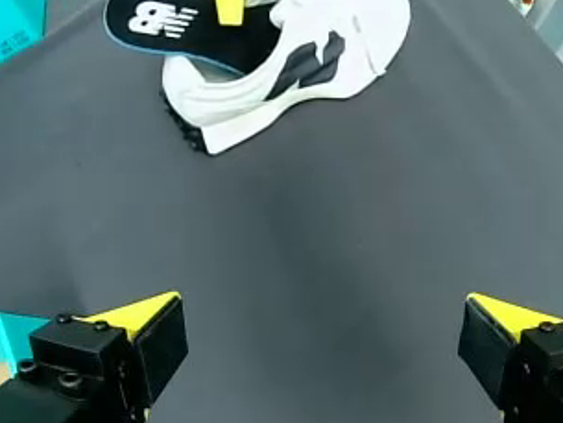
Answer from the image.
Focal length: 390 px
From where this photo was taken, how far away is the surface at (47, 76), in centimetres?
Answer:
43.2
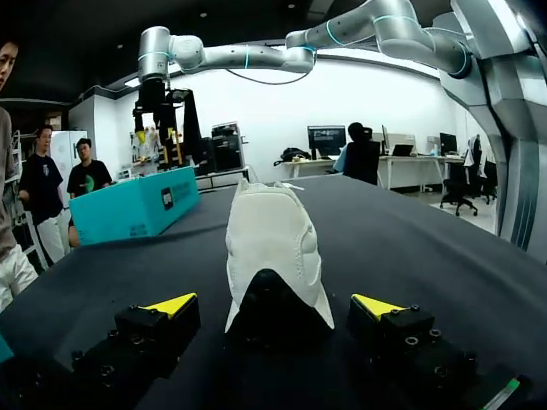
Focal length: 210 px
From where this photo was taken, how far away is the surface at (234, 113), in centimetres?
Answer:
300.3
